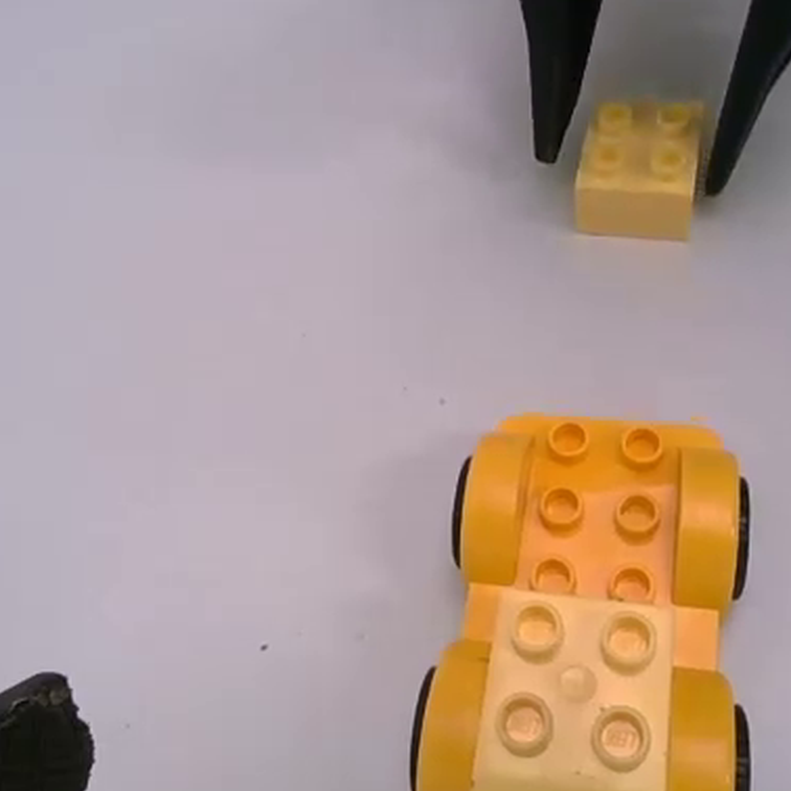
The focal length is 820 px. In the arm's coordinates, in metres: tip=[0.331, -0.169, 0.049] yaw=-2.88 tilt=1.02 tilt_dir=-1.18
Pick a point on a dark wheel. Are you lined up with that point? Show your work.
Dark wheel: at (741, 722)
Where the gripper would land if lowered vertically: (533, 782)
Error right in the image ≈ 0.036 m
Error up in the image ≈ 0.012 m
Image right, in the arm's axes = (cos(yaw), sin(yaw)) = (cos(-2.88), sin(-2.88)) = (-0.966, -0.259)
Image up, in the arm's axes = (-sin(yaw), cos(yaw)) = (0.259, -0.966)
Move = error right × image right + error up × image up = 0.036 × (-0.966, -0.259) + 0.012 × (0.259, -0.966) = (-0.032, -0.021) m
Target = tip + move = (0.331, -0.169) + (-0.032, -0.021) = (0.299, -0.190) m
Length of the move = √((-0.032)² + (-0.021)²) = 0.038 m
Lined up (within 0.02 m)? 0.038 ≥ 0.02, so no
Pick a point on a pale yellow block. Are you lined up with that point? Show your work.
Pale yellow block: at (635, 189)
Where the gripper would land if lowered vertically: (533, 782)
Error right in the image ≈ 0.031 m
Error up in the image ≈ 0.150 m
Image right, in the arm's axes = (cos(yaw), sin(yaw)) = (cos(-2.88), sin(-2.88)) = (-0.966, -0.259)
Image up, in the arm's axes = (-sin(yaw), cos(yaw)) = (0.259, -0.966)
Move = error right × image right + error up × image up = 0.031 × (-0.966, -0.259) + 0.150 × (0.259, -0.966) = (0.009, -0.153) m
Target = tip + move = (0.331, -0.169) + (0.009, -0.153) = (0.340, -0.322) m
Length of the move = √(0.009² + (-0.153)²) = 0.153 m
Lined up (within 0.02 m)? 0.153 ≥ 0.02, so no
